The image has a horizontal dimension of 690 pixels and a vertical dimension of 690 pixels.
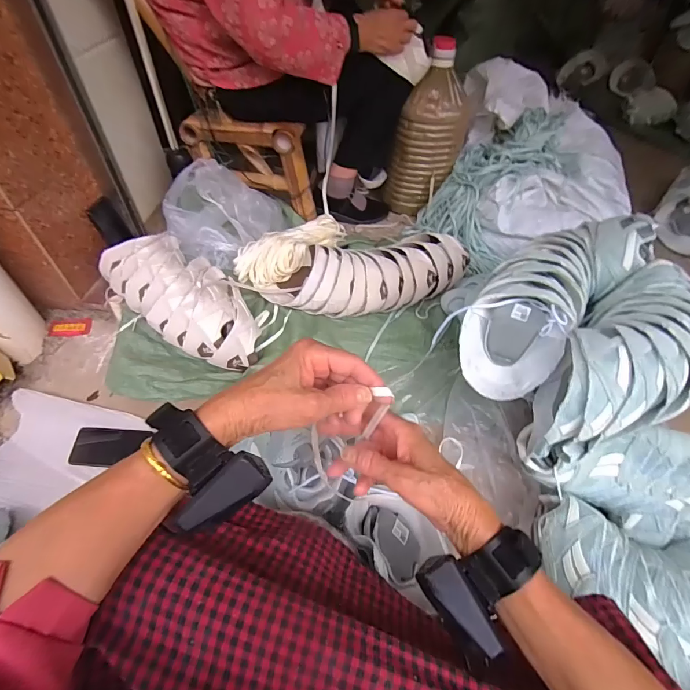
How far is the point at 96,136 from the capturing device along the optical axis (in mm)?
822

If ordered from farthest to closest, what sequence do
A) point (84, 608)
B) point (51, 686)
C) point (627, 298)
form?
point (627, 298) > point (84, 608) > point (51, 686)

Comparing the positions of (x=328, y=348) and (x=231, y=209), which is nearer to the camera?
(x=328, y=348)

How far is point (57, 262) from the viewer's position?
82.9 centimetres

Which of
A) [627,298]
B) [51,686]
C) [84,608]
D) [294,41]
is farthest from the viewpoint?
[294,41]

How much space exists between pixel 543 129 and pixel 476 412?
0.81 m

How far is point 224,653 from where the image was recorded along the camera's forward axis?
271 millimetres

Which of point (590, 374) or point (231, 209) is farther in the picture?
point (231, 209)

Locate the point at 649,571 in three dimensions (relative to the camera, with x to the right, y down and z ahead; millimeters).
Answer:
(421, 314, 524)

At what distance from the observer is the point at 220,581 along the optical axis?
294 mm

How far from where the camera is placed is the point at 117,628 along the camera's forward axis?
10.65 inches

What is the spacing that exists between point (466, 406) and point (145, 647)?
25.19 inches

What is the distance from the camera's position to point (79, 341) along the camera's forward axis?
89.0 cm

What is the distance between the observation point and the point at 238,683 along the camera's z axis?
0.872 feet

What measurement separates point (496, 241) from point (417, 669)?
0.98m

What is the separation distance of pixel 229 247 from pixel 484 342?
0.66m

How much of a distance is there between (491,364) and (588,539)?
286mm

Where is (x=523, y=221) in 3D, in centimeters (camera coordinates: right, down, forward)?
(45.3, -31.2, 95.9)

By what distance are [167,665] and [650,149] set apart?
1.96 m

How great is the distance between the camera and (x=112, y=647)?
260 mm

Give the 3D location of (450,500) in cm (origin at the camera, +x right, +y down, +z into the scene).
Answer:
(8.6, 12.6, 30.7)

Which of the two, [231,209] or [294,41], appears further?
[231,209]

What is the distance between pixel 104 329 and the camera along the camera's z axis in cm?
89.4
